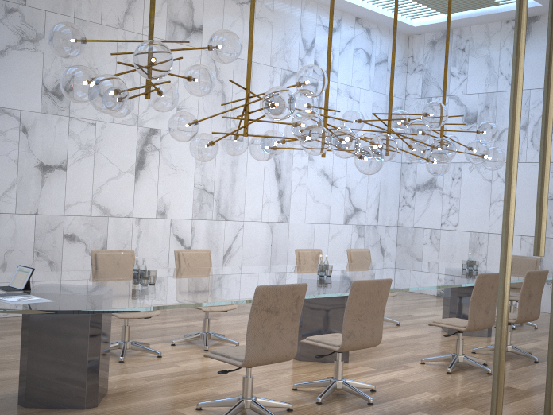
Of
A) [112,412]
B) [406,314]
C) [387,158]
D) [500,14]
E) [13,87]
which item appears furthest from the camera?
[500,14]

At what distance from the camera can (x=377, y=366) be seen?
690 cm

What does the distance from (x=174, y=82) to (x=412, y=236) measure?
5854mm

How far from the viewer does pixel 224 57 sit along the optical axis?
5.90 m

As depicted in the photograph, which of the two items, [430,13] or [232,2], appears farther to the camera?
[430,13]

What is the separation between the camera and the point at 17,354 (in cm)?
669

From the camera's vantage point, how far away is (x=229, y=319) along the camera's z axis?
9286 millimetres

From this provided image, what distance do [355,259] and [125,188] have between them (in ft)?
10.8

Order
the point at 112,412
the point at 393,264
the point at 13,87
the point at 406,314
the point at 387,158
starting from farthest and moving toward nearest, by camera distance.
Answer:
1. the point at 406,314
2. the point at 393,264
3. the point at 13,87
4. the point at 387,158
5. the point at 112,412

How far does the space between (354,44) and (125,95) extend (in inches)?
327

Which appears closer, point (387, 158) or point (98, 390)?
point (98, 390)

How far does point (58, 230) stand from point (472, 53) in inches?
314

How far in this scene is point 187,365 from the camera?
6.58m

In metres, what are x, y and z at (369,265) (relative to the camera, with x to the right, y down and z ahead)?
(1.19, 0.74, 8.99)

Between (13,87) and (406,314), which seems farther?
(406,314)

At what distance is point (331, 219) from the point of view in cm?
1250

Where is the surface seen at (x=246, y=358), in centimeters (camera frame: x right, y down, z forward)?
(-20, 103, 479)

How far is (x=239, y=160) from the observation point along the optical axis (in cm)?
1098

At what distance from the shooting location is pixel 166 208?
10.1 metres

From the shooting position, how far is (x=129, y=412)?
5058mm

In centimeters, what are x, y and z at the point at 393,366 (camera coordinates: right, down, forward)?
(117, 158, 698)

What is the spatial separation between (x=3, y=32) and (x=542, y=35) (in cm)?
845

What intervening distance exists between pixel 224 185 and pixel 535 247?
371 inches
